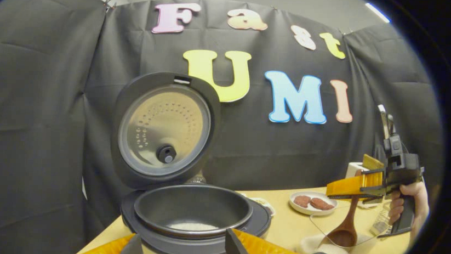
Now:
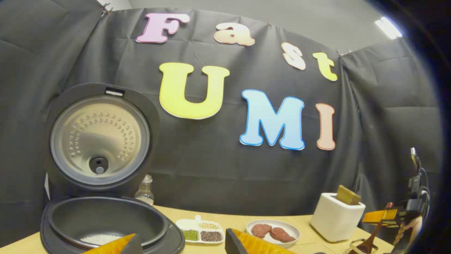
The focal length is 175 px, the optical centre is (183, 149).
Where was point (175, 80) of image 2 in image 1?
[201, 66]
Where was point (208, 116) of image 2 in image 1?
[239, 98]
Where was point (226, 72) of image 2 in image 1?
[248, 55]
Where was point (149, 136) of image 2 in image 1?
[211, 121]
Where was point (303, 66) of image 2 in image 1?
[313, 46]
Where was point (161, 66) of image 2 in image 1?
[185, 54]
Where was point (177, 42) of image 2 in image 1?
[194, 30]
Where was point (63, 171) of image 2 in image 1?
[131, 166]
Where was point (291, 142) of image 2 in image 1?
[314, 117]
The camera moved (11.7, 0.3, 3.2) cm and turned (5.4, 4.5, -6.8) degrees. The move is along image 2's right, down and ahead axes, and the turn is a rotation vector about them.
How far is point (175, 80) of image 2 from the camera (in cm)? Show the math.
Same point in image 1: (201, 66)
Lens distortion: too large to triangulate
Estimated depth ≈ 80.9 cm
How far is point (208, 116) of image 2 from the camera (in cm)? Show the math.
Same point in image 1: (239, 98)
Lens distortion: too large to triangulate
Estimated depth ≈ 80.7 cm
